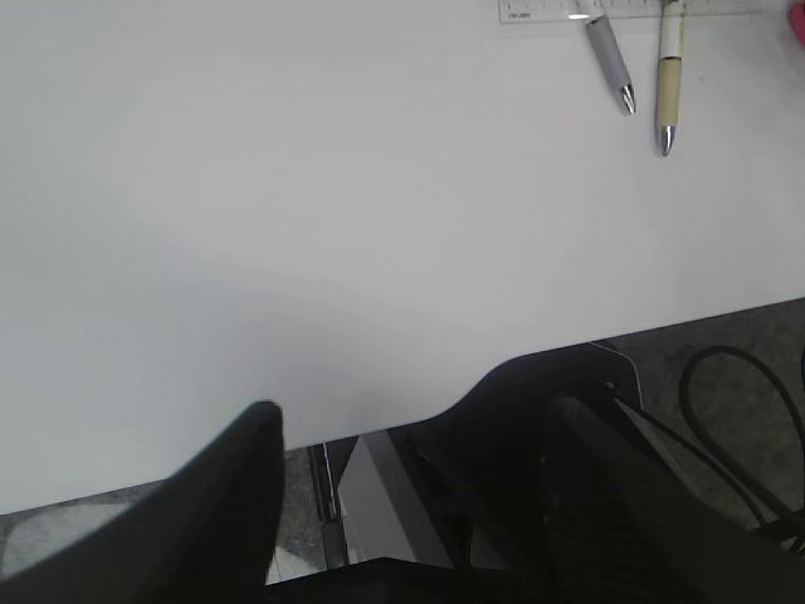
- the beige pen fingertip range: 12.3 inches.
